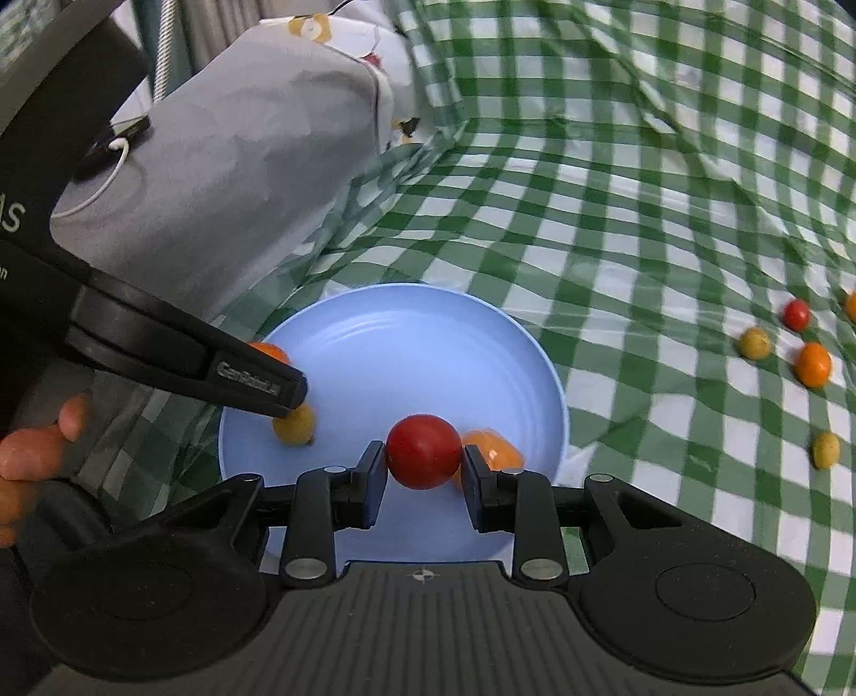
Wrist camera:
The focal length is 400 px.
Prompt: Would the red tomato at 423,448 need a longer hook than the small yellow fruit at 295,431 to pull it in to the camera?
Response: no

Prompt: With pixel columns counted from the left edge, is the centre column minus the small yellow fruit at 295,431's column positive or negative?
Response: positive

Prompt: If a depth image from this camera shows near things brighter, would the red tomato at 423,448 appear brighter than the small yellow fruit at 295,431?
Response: yes

